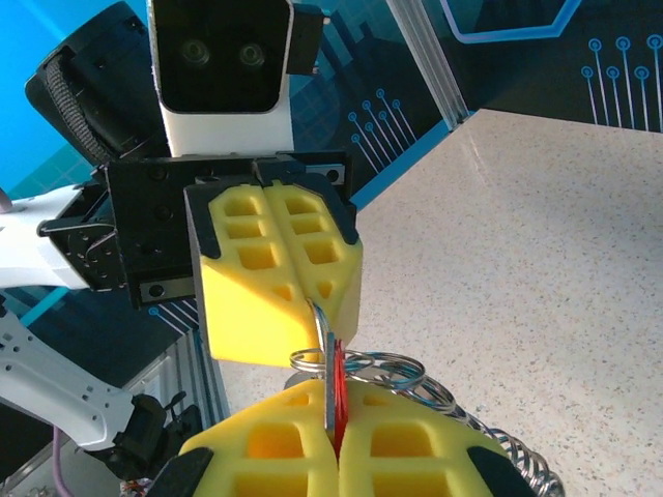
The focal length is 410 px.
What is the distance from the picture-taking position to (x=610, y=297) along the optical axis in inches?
16.40

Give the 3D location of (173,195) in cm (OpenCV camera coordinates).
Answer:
(-5.9, -2.1, 15.1)

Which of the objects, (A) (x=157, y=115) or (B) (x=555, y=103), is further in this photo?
(B) (x=555, y=103)

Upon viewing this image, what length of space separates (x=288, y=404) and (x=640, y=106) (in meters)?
0.64

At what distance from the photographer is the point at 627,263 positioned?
0.43m

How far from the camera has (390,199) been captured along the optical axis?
2.532 ft

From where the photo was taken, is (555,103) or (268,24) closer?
(268,24)

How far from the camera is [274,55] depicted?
0.451 feet

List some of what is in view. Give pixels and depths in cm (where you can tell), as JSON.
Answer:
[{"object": "red key", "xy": [338, 385], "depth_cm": 7.6}, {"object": "keyring", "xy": [381, 366]}]

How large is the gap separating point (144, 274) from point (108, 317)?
0.72 meters

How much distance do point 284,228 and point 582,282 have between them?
0.43m

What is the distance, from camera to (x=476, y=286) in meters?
0.52

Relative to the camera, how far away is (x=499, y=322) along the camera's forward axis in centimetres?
46.8

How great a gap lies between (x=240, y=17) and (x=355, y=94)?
2.341 ft

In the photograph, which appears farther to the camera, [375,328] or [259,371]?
[259,371]

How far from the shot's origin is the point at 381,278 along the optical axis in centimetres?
63.6

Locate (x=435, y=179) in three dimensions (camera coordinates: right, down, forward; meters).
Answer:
(0.185, -0.132, 0.731)

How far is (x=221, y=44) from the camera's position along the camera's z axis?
12.9 centimetres
